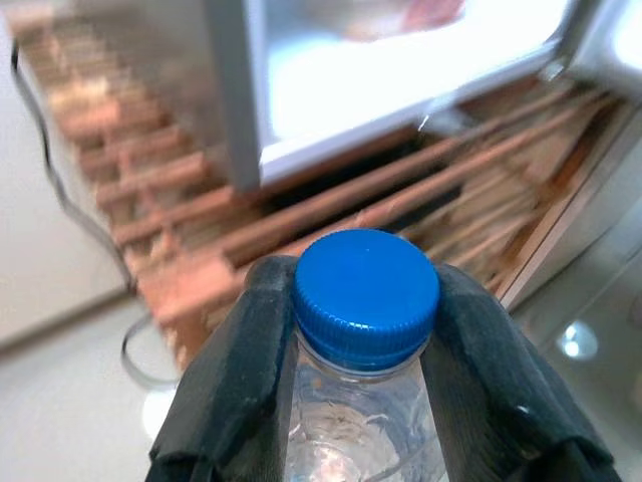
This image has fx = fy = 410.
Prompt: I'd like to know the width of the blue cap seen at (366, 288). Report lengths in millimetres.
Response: 27 mm

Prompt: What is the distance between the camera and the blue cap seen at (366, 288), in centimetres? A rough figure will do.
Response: 8 cm

